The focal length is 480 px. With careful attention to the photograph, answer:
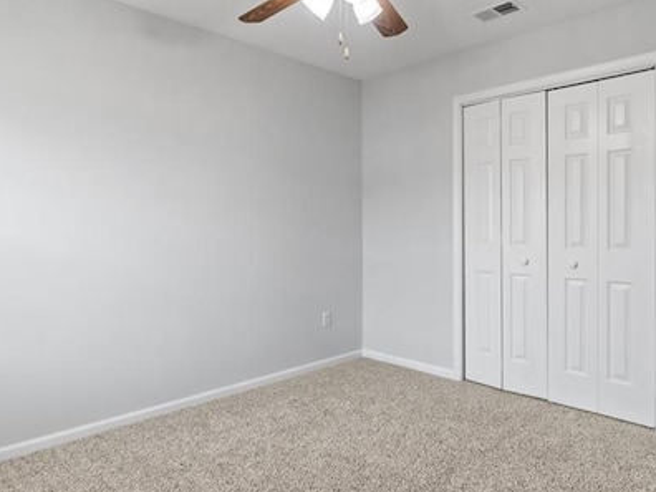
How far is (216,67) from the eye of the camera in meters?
3.32

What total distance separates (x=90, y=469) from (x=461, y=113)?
321cm

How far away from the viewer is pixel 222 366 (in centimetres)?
344

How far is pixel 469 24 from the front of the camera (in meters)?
3.04

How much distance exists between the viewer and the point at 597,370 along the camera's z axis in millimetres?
2953

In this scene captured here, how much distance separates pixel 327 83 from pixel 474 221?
170 centimetres

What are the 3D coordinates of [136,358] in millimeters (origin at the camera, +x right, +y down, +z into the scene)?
(-1157, 678, 3034)

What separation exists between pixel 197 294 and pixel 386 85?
2346 millimetres

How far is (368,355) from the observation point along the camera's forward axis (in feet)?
14.1

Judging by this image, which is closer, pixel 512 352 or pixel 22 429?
pixel 22 429

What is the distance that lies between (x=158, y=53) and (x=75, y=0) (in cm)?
51

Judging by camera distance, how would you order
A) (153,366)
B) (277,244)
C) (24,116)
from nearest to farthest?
(24,116), (153,366), (277,244)

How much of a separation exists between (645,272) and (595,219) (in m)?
0.41

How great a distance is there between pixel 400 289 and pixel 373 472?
75.0 inches

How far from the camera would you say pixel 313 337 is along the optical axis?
4000 millimetres

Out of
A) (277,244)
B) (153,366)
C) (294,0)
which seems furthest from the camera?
(277,244)

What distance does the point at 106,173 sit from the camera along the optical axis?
9.38 ft

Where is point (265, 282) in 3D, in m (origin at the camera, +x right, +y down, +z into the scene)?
(-0.46, 0.27, 3.67)

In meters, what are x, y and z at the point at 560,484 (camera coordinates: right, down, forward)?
(1.06, 1.08, 2.19)

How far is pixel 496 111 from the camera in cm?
337

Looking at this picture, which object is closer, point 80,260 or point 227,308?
point 80,260

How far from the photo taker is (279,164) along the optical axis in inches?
146
